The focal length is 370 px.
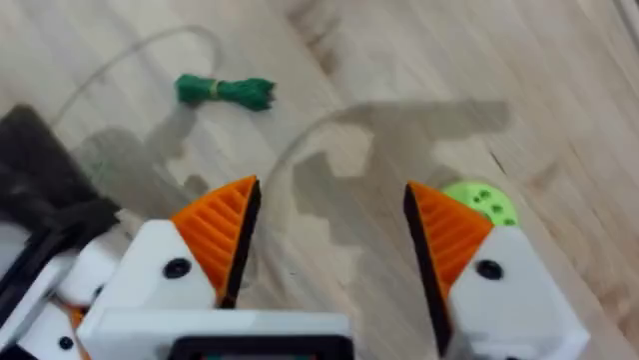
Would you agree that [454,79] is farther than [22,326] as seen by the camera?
Yes

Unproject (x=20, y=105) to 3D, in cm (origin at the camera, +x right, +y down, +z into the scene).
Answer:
(-34.6, -7.9, 41.7)

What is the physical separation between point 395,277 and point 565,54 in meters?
0.278

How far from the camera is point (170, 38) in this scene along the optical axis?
15.23 inches

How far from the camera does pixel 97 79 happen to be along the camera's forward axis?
0.403 meters

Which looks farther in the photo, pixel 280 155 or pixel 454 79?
pixel 280 155

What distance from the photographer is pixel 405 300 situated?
0.402m

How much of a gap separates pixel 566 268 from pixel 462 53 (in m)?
0.245

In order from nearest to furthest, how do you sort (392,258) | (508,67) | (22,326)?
(22,326), (508,67), (392,258)

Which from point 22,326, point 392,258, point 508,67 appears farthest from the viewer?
point 392,258

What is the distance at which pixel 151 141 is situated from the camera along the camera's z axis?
1.334 ft

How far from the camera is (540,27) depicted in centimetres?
34.7

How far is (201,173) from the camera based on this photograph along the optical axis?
0.406 m

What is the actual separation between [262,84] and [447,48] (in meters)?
0.187

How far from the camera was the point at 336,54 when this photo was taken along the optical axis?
0.371 metres

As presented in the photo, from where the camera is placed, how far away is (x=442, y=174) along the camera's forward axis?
37.7cm

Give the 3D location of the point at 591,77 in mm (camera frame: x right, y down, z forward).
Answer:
(256, -93, 349)

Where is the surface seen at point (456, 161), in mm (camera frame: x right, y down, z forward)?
(136, -13, 374)

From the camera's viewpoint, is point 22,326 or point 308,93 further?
point 308,93

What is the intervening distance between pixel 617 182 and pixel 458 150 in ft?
0.513

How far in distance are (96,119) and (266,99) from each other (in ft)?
0.661

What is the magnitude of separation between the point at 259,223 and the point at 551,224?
306mm

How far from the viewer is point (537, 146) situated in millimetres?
363
